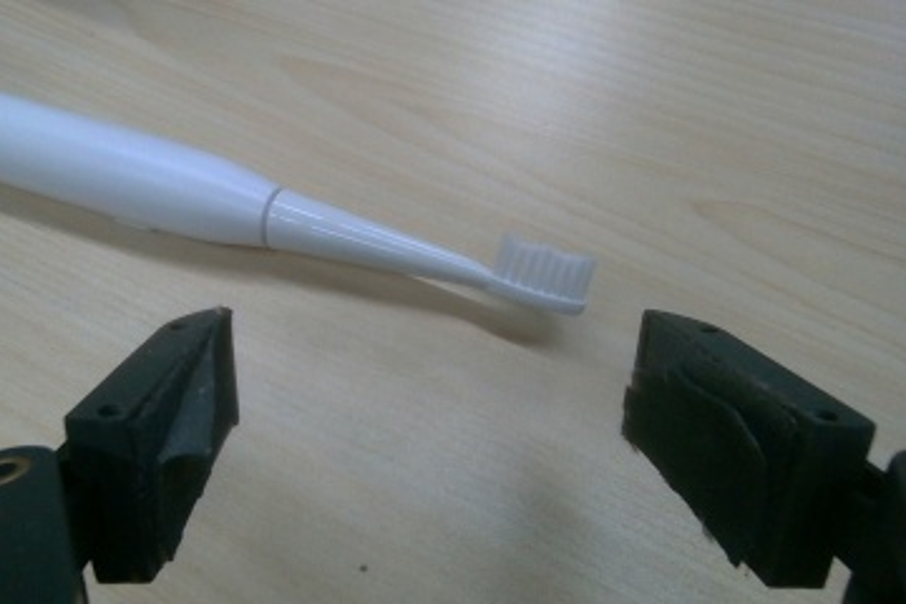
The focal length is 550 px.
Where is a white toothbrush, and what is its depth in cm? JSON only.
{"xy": [172, 190], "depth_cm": 14.7}
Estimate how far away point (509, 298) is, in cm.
13.9
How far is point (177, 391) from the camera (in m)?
0.072
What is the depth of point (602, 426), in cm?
13.4
